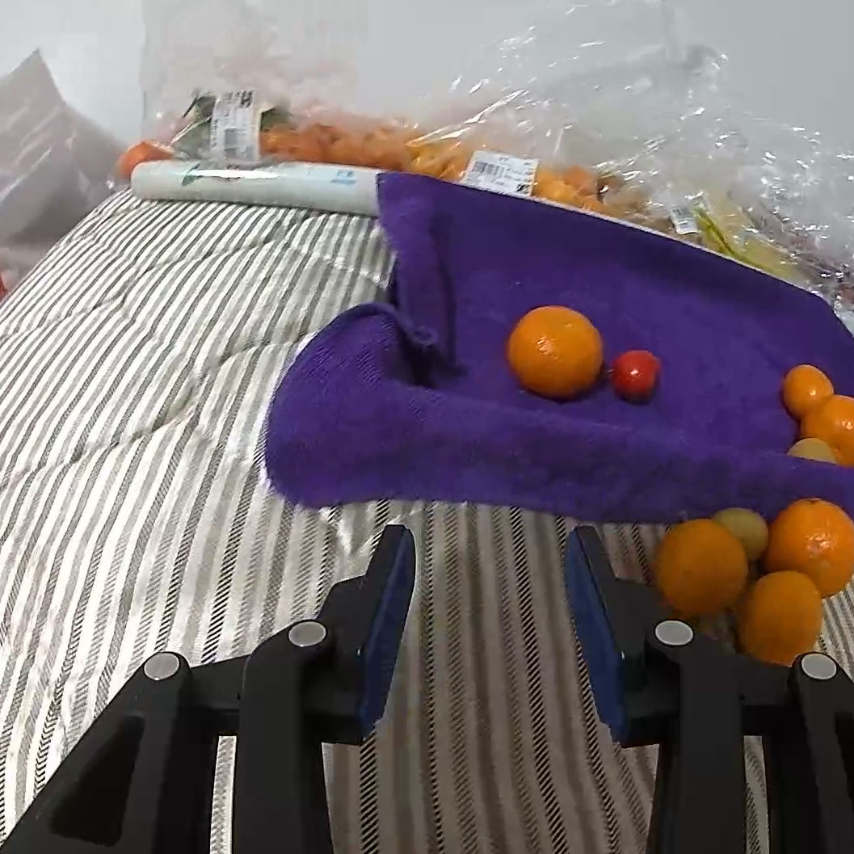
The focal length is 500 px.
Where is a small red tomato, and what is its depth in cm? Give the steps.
Position in the image: (635, 376)
Edges: (627, 400), (640, 350)
Span in pixels = √((640 - 627)² + (400 - 350)²) = 52 px
Actual span ≈ 2.4 cm
Depth = focal length × actual span / span in pixels = 500 × 2.4 / 52 = 23.1 cm
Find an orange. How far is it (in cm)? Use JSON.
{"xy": [554, 351], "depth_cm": 20.0}
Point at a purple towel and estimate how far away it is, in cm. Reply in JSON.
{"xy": [659, 304], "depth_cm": 31.0}
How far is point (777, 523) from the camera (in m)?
0.17
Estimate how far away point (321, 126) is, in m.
0.34
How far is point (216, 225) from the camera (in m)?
0.28
